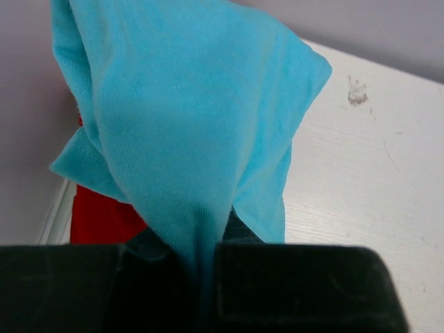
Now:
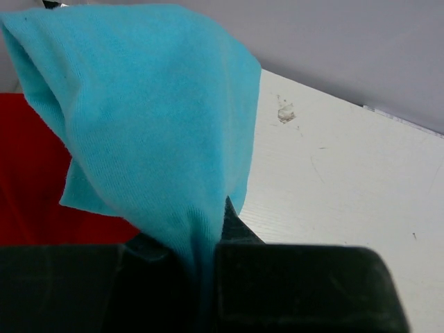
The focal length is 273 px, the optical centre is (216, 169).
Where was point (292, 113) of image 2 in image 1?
[364, 95]
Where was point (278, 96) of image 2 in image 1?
[349, 77]
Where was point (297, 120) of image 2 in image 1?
[371, 102]
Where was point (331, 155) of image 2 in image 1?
[409, 142]
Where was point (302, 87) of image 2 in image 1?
[379, 67]
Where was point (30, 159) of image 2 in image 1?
hidden
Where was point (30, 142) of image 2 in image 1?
hidden
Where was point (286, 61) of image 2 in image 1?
[361, 38]
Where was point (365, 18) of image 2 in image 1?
out of view
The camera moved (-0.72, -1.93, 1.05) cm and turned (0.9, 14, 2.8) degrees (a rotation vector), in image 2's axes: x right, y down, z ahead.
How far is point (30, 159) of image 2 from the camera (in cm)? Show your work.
In image 1: hidden, so can't triangulate
Estimated depth ≈ 23.9 cm
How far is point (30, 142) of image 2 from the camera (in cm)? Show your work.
In image 1: hidden, so can't triangulate
Estimated depth ≈ 24.3 cm
